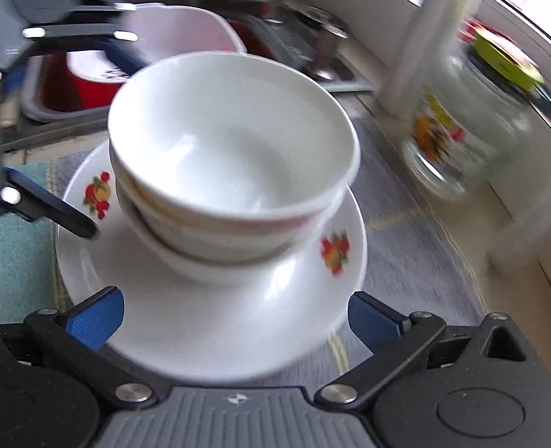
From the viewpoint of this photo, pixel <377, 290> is 24cm away.
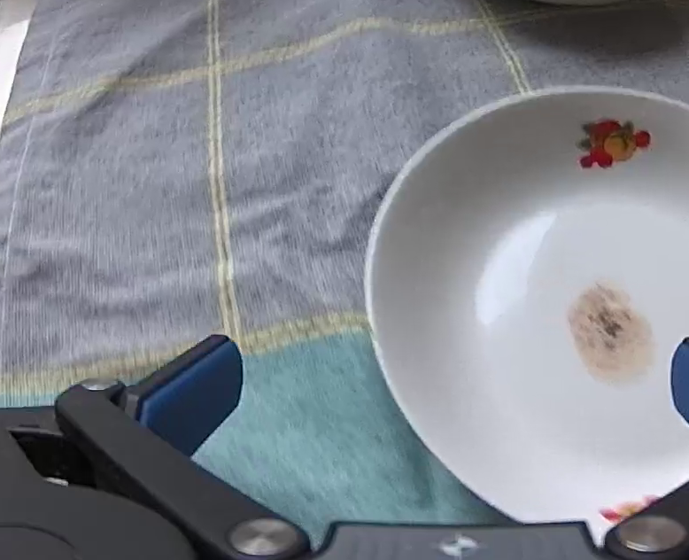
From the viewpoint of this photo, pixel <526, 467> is 19cm away.
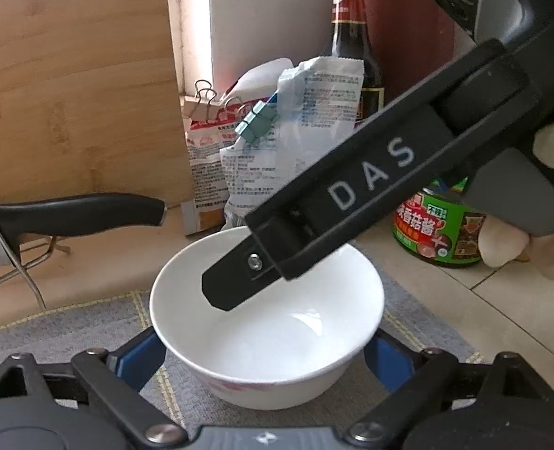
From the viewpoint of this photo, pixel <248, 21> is 32cm away.
